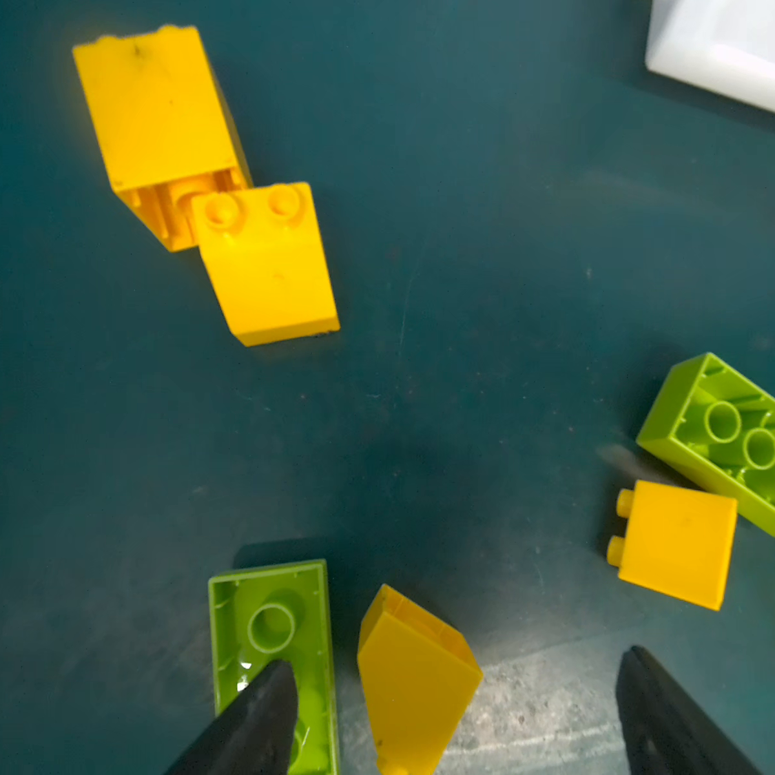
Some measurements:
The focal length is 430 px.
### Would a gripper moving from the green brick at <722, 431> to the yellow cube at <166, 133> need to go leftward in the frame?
yes

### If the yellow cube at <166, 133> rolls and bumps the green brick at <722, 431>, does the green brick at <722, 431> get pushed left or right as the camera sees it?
right

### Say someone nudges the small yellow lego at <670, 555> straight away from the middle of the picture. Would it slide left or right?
right

